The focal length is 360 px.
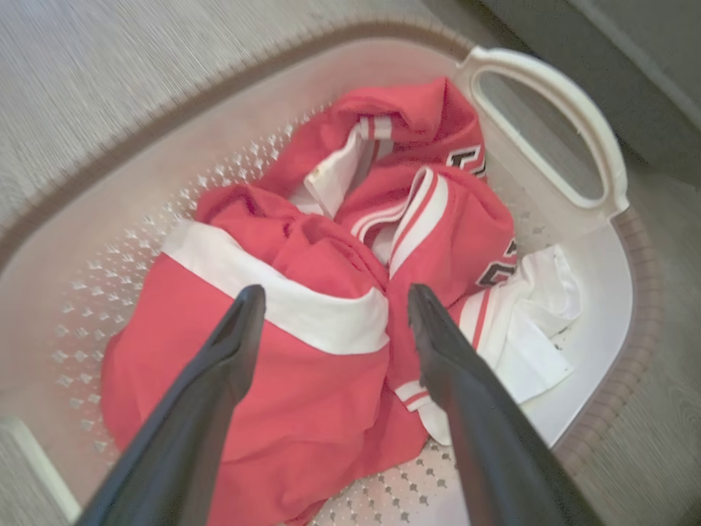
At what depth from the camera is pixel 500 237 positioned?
0.210 m

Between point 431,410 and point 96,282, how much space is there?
0.204m

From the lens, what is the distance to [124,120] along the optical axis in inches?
12.69

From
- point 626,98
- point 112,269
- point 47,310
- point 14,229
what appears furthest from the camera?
point 626,98

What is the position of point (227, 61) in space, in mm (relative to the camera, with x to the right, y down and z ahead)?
(-125, -205, 349)

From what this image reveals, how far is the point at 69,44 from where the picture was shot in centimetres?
33.2

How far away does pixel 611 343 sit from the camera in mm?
172

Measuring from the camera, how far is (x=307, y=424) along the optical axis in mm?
185

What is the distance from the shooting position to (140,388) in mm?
174

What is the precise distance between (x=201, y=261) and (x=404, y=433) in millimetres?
159

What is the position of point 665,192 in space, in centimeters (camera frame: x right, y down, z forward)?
(34.4, -7.7, 37.9)

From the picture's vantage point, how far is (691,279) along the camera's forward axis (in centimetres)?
36.1

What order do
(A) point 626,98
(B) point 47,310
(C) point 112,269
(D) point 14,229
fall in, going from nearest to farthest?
(D) point 14,229 → (B) point 47,310 → (C) point 112,269 → (A) point 626,98

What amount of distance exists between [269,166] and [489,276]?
0.522 feet

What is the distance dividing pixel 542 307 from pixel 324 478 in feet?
0.525

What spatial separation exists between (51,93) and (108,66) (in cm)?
5.8

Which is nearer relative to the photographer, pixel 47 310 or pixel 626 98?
pixel 47 310

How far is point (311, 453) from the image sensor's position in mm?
196

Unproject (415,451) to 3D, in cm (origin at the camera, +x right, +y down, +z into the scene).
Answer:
(3.9, 11.6, 22.1)

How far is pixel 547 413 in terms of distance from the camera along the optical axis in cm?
17.1

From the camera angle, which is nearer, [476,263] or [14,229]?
[14,229]

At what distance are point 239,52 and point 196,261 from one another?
0.266 m

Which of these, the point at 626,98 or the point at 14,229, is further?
the point at 626,98
